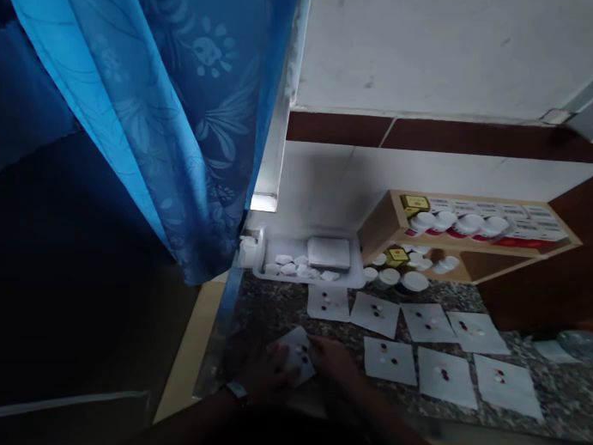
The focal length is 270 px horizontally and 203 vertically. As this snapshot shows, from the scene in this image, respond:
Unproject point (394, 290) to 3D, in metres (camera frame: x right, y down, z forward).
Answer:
(0.235, 0.216, 0.766)

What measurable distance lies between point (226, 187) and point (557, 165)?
566mm

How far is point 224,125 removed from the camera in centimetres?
29.3

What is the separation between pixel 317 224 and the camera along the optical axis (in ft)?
2.502

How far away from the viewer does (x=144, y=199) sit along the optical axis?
1.845ft

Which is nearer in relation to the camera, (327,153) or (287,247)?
(327,153)

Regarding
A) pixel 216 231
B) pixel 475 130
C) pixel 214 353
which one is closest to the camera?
pixel 475 130

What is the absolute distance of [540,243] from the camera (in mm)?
614

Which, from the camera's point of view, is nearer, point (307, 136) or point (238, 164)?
point (238, 164)

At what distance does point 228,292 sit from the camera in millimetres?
710

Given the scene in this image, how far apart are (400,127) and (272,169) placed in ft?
0.969

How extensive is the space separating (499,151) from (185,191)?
553 millimetres

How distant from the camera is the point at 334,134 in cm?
44.9

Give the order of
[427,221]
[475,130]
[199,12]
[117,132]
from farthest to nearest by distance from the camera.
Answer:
[427,221] → [475,130] → [117,132] → [199,12]

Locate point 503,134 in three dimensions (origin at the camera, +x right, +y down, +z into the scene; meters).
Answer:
(0.315, -0.184, 0.447)

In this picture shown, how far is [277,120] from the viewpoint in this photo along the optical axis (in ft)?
1.626

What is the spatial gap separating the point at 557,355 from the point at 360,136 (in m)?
0.703

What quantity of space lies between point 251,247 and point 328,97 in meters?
0.525

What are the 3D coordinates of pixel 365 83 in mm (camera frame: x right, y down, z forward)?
(98, -261, 367)

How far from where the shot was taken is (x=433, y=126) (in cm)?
43.3

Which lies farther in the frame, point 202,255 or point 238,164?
point 202,255

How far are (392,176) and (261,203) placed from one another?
13.00 inches

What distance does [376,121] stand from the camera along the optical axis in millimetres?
425
